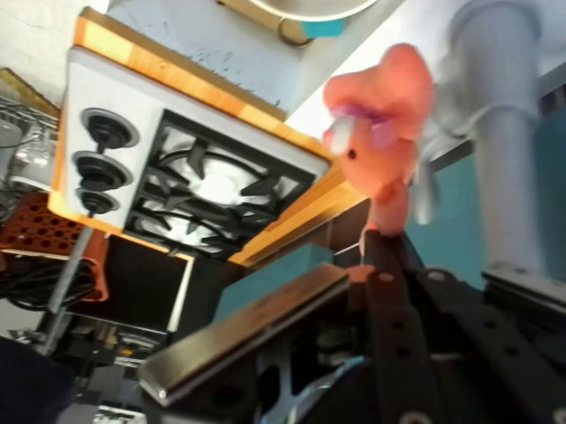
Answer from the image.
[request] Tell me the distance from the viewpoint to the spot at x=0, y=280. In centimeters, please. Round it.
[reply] Close to 130 cm.
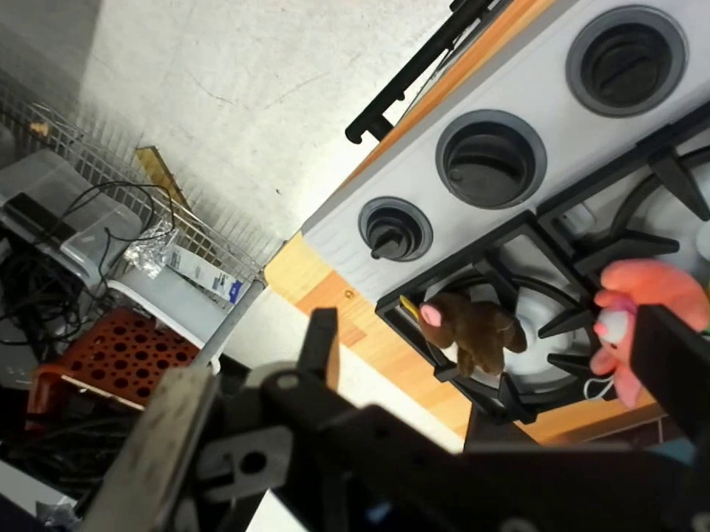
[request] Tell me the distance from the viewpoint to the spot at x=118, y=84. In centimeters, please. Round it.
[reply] Close to 115 cm.
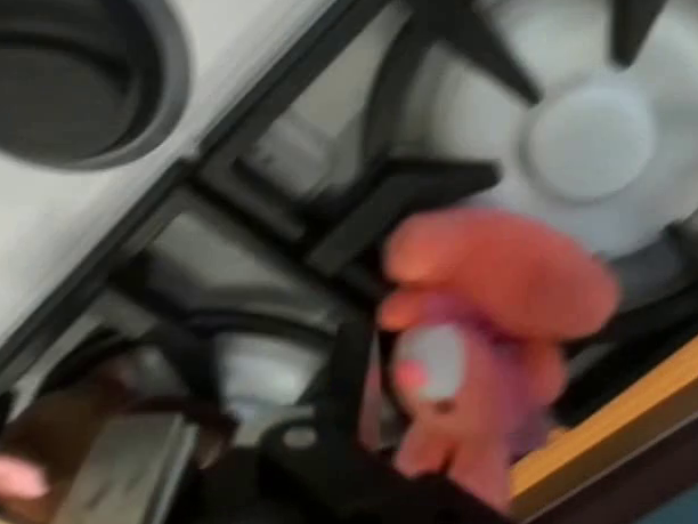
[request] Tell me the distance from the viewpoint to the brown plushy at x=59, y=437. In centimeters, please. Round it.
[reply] Close to 23 cm.
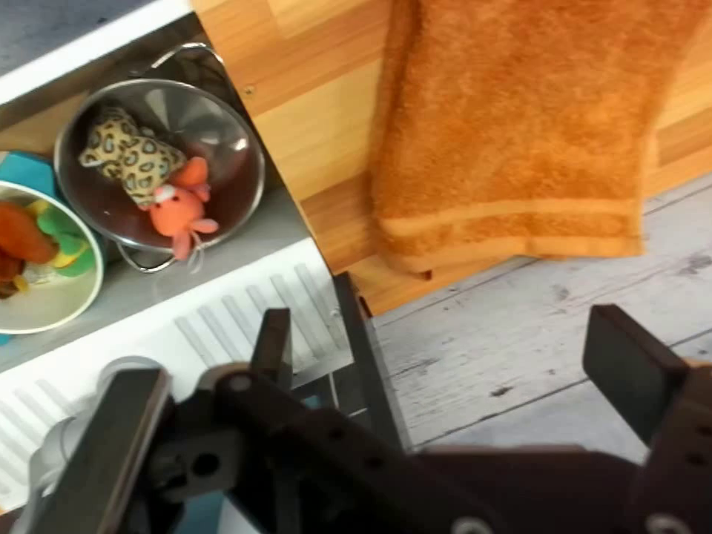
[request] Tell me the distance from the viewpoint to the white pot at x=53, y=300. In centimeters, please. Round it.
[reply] Close to 41 cm.
